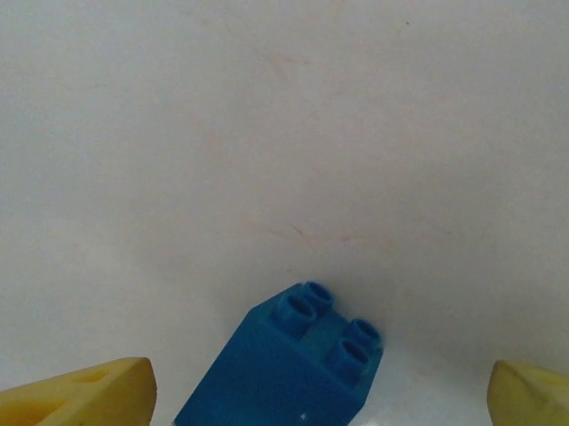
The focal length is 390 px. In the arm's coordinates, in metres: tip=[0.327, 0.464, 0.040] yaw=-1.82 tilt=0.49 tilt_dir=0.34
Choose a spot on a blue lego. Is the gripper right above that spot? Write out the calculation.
Blue lego: pixel (291, 377)
Where the gripper would land: (322, 378)
Offset right in the image ~ -0.003 m
Offset up in the image ~ 0.004 m
Image right, in the arm's axes = (cos(yaw), sin(yaw)) = (cos(-1.82), sin(-1.82)) = (-0.247, -0.969)
Image up, in the arm's axes = (-sin(yaw), cos(yaw)) = (0.969, -0.247)
Move = offset right * image right + offset up * image up = -0.003 * (-0.247, -0.969) + 0.004 * (0.969, -0.247) = (0.005, 0.002) m
Target = tip + move = (0.327, 0.464) + (0.005, 0.002) = (0.332, 0.466) m
Distance to move = sqrt(0.005**2 + 0.002**2) = 0.005 m
Lined up (within 0.02 m)? 0.005 < 0.02, so yes
